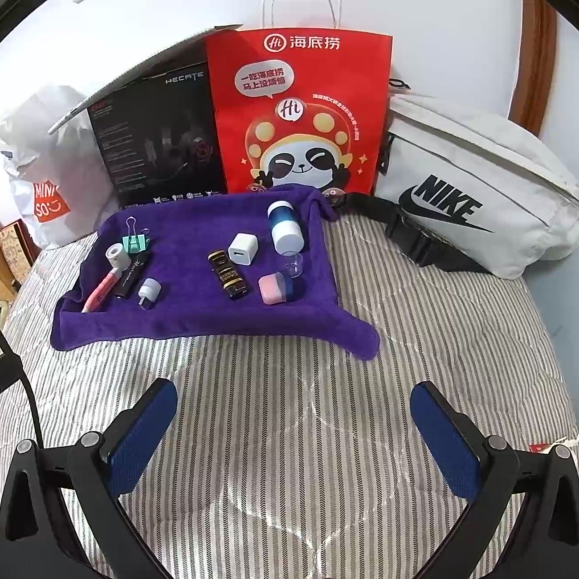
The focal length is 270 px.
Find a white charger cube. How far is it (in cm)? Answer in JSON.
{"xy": [242, 250], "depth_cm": 31.1}
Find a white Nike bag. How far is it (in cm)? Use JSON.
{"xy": [470, 175], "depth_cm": 26.7}
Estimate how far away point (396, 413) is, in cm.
22.4
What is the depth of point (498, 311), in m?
0.288
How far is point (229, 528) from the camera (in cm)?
16.3
